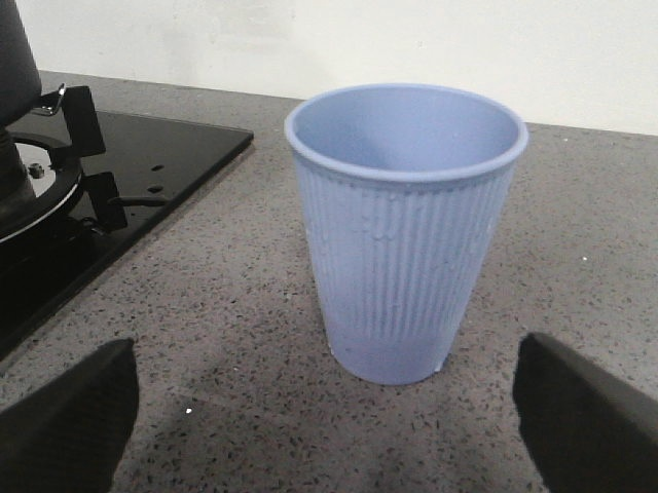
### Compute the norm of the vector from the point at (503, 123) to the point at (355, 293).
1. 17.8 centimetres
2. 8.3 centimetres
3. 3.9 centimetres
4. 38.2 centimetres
2

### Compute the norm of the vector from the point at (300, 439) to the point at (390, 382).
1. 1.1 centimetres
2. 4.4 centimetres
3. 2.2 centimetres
2

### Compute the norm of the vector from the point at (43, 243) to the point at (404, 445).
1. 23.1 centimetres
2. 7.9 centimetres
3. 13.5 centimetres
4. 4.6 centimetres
1

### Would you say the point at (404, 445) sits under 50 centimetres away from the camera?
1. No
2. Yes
2

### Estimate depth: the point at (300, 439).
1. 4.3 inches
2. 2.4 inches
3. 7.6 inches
3

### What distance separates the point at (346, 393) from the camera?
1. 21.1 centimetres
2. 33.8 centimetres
1

